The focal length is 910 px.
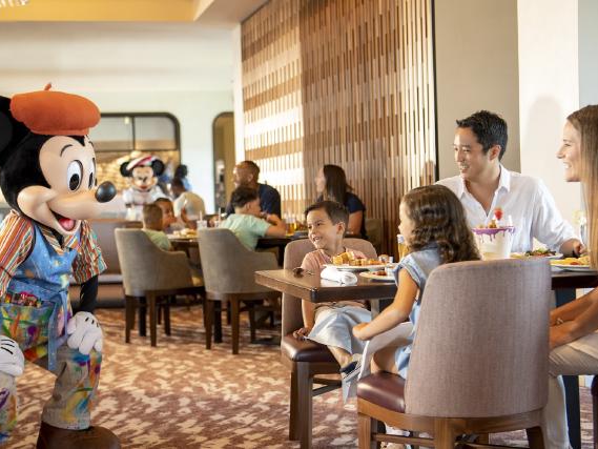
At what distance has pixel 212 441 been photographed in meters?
3.81

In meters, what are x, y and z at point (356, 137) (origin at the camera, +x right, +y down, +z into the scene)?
(0.49, -0.73, 7.68)

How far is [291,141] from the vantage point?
363 inches

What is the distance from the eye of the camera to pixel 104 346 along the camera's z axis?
647 centimetres

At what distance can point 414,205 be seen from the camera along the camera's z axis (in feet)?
8.79

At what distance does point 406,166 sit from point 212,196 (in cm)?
1121

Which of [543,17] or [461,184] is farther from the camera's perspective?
[543,17]

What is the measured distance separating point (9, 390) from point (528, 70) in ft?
10.7

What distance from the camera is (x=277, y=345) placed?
628 centimetres

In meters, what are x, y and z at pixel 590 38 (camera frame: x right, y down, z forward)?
(1.46, -0.93, 4.58)

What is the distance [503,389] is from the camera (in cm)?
237

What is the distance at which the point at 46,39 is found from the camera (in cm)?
1163

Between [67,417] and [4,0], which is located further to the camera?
[4,0]

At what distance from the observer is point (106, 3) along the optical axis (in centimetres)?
1020

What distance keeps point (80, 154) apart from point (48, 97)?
230 mm

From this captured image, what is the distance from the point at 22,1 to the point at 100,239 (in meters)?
3.23

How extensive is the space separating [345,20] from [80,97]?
4756 millimetres

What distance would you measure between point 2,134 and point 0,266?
0.52 meters

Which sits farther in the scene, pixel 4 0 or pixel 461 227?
pixel 4 0

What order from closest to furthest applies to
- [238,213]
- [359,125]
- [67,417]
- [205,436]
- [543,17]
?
[67,417] < [205,436] < [543,17] < [238,213] < [359,125]

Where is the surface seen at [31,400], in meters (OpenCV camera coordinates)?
(-1.40, 0.92, 4.74)

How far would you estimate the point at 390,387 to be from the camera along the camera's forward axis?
2.56 m

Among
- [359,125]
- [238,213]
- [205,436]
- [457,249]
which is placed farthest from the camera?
[359,125]
